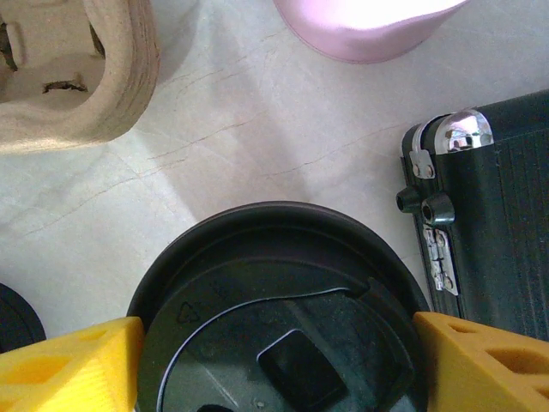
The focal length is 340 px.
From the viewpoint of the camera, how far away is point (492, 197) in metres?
0.129

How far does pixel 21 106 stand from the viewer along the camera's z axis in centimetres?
13.0

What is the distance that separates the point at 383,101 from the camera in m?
0.190

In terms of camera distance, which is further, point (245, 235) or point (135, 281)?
point (135, 281)

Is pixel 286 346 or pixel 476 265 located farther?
pixel 476 265

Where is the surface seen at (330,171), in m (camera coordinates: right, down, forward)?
(0.035, -0.021, 0.195)

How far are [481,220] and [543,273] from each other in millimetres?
33

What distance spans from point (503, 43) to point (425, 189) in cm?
10.1

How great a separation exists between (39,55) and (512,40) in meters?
0.248

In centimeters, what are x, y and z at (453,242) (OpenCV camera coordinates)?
(8.0, 1.5, 14.6)

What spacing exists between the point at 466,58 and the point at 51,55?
0.715ft

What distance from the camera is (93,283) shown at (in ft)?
0.682

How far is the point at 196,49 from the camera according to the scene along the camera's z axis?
0.188 meters

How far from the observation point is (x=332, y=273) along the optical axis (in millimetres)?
76

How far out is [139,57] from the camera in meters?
0.132

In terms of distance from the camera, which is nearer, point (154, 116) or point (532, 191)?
point (532, 191)

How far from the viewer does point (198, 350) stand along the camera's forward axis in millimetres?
77

